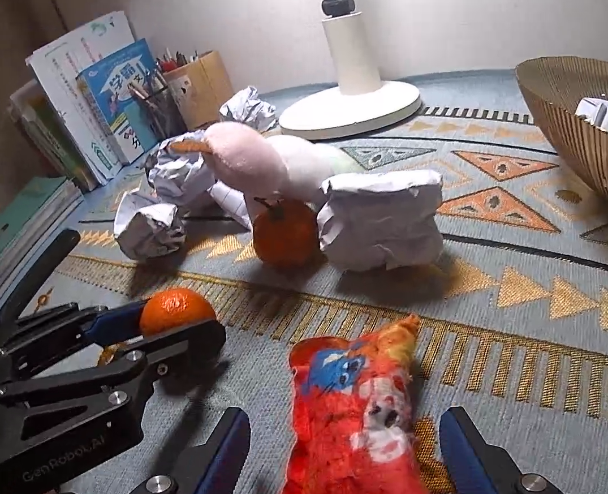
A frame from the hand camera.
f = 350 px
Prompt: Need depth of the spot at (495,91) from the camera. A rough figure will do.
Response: Its depth is about 338 millimetres.

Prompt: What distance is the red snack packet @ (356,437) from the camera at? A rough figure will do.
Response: 93 millimetres, roughly.

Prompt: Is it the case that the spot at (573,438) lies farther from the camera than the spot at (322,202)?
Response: Nope

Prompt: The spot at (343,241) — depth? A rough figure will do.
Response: Estimated at 164 millimetres.

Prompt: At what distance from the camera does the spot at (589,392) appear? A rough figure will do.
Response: The camera is 94 millimetres from the spot at (589,392).

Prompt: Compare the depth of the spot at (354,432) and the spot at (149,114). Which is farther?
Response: The spot at (149,114) lies farther out.

